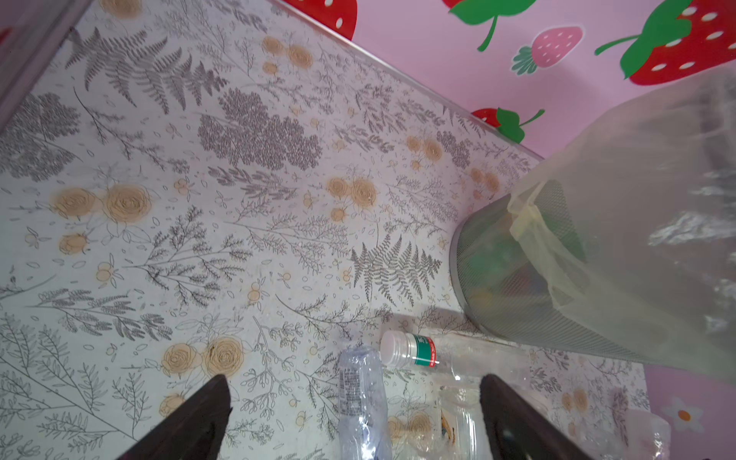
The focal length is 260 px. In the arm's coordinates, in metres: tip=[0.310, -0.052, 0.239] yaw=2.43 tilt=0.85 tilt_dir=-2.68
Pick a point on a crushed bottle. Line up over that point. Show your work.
Crushed bottle: pixel (361, 394)
Where the gripper would land: (280, 343)
Offset right in the picture ≈ 0.079 m
Offset up in the picture ≈ -0.046 m
Picture right, in the arm's axes = (cos(yaw), sin(yaw)) = (cos(2.43), sin(2.43)) = (-0.757, 0.653)
Picture up, in the arm's axes = (-sin(yaw), cos(yaw)) = (-0.653, -0.757)
Move = offset right * picture right + offset up * picture up = 0.079 * (-0.757, 0.653) + (-0.046) * (-0.653, -0.757) = (-0.030, 0.086) m
Target = tip + move = (0.310, -0.052) + (-0.030, 0.086) = (0.280, 0.034) m
Length of the move = sqrt((-0.030)^2 + 0.086^2) = 0.091 m
Lined up already (within 0.02 m)? 0.091 >= 0.02, so no
